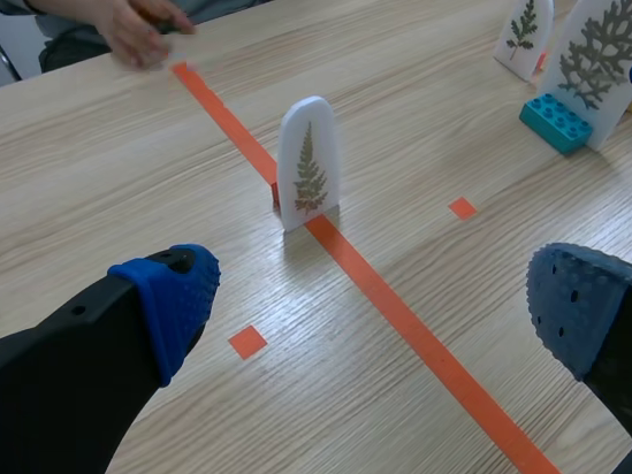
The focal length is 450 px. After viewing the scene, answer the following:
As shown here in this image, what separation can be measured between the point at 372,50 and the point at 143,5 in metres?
0.26

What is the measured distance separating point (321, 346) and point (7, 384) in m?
0.27

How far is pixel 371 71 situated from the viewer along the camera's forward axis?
0.52 meters

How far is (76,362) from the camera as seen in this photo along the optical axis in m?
0.07

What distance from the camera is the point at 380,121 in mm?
465

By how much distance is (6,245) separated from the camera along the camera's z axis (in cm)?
37.0

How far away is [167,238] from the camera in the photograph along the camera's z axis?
0.38 metres

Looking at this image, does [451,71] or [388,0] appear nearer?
[451,71]

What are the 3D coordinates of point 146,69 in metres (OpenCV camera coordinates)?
(-0.186, -0.185, 0.509)

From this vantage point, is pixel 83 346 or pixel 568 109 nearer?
pixel 83 346

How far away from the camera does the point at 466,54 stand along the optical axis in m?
0.54

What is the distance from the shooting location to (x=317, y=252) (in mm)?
368

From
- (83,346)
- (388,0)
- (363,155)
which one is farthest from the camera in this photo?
(388,0)

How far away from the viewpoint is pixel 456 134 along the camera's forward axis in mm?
456

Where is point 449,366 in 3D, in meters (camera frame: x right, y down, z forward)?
(0.094, 0.091, 0.312)

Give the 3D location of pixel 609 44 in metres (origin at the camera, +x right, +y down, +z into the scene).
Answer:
(0.261, -0.172, 0.389)

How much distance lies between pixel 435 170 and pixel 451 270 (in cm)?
11.1

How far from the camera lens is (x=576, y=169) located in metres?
0.43

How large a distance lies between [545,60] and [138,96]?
1.544ft

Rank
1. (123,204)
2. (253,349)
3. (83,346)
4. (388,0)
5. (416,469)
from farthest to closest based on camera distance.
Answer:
(388,0), (123,204), (253,349), (416,469), (83,346)

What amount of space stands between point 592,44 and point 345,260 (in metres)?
0.30

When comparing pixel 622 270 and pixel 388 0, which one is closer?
pixel 622 270

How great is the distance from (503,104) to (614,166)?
0.424ft
